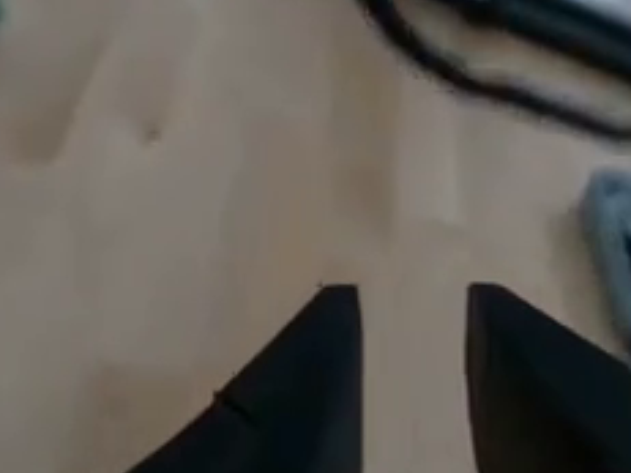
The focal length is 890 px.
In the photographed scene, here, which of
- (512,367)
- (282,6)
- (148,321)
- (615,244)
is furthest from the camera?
(282,6)

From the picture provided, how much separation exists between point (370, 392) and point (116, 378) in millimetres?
111

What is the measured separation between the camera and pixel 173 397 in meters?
0.352

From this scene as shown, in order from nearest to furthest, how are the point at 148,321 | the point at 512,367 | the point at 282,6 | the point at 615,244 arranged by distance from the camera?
the point at 512,367 < the point at 148,321 < the point at 615,244 < the point at 282,6

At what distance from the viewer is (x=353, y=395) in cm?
8.7

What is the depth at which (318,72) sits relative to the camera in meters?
0.523

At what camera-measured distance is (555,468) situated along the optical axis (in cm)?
7.4

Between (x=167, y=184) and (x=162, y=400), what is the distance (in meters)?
0.113

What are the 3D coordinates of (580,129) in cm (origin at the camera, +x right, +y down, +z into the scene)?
(18.2, -7.4, 60.4)

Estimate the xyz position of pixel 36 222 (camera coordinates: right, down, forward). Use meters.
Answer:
(-0.117, -0.006, 0.376)

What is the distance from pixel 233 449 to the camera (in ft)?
0.218

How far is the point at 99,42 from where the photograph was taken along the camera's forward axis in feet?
1.512

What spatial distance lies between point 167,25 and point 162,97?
59mm

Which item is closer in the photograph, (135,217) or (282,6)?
(135,217)

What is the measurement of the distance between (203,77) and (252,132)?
43mm

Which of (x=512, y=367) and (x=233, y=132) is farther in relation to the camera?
(x=233, y=132)

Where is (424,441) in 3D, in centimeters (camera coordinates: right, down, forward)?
(4.7, 8.7, 38.8)

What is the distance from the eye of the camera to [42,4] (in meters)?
0.461

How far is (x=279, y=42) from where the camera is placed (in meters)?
0.525

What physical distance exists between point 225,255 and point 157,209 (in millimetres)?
38

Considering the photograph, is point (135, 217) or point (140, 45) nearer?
point (135, 217)

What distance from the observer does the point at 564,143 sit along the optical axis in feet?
1.911

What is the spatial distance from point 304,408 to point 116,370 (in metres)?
0.288
